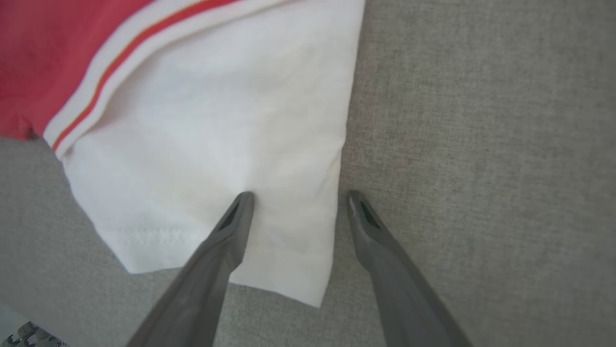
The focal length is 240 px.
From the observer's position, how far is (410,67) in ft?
0.292

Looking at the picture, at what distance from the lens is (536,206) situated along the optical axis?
0.258 feet

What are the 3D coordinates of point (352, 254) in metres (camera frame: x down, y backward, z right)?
(0.032, -0.091, 0.017)

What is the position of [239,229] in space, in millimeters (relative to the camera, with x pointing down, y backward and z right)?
(20, -83, -24)

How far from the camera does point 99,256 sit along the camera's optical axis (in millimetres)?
117

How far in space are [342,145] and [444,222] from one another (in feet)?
0.151

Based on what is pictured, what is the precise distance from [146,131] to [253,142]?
0.157 feet

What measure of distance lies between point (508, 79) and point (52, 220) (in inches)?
8.93

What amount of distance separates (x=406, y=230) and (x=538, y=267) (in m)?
0.046

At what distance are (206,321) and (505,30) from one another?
0.139m

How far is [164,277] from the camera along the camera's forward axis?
10.8 cm

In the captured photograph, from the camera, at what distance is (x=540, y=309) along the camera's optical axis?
0.076m

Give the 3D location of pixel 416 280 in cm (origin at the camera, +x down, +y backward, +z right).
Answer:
(2.9, -6.4, 3.0)

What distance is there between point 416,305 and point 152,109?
11.6 centimetres

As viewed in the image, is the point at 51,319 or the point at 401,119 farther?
the point at 51,319

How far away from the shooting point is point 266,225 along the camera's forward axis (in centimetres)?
9.7

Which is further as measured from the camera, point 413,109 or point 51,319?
point 51,319

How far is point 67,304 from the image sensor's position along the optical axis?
0.126 meters

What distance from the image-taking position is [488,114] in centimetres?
8.3

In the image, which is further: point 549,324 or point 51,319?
point 51,319

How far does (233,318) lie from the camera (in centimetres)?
9.9
